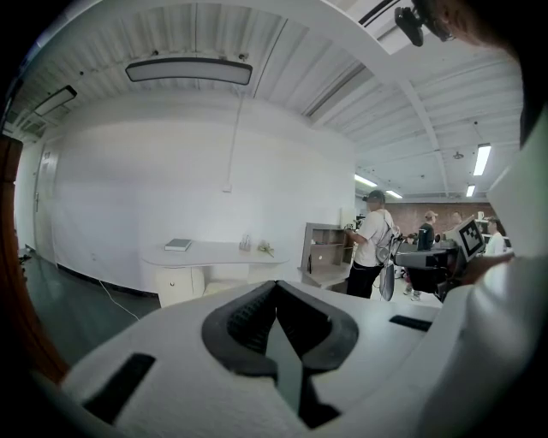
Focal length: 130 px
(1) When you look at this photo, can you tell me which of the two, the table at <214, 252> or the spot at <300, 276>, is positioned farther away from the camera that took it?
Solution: The spot at <300, 276>
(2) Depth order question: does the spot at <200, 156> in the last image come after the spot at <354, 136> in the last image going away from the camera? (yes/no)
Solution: No
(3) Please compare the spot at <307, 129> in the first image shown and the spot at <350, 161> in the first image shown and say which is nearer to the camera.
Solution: The spot at <307, 129> in the first image shown
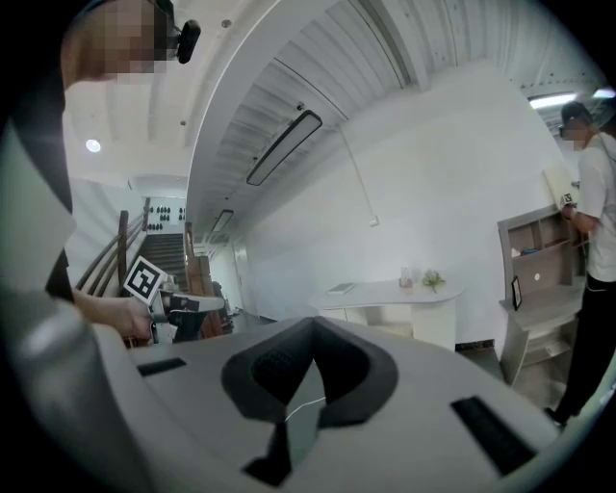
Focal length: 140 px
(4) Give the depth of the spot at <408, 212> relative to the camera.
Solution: 3.7 ft
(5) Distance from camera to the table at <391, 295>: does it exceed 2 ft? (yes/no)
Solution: Yes
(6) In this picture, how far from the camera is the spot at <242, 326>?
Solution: 10.0 ft
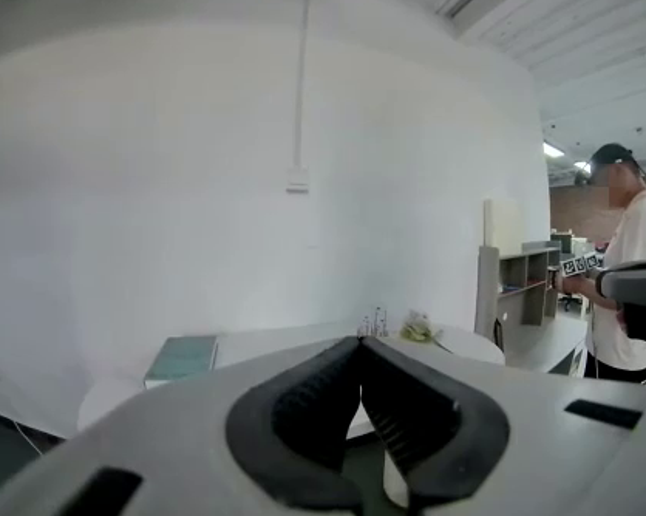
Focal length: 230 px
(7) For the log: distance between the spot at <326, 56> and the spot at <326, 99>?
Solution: 0.8 ft
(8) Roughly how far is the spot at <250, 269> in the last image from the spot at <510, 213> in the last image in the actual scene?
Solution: 5.2 ft
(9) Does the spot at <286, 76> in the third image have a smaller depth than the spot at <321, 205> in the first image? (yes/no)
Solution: Yes
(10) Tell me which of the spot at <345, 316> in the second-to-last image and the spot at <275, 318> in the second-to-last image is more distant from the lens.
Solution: The spot at <275, 318> in the second-to-last image
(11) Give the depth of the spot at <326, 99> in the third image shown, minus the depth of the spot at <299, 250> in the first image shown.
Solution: -2.8 ft
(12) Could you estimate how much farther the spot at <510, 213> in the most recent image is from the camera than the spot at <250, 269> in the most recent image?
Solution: 1.2 ft
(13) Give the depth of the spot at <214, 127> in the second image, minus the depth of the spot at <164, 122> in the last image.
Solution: 0.9 ft
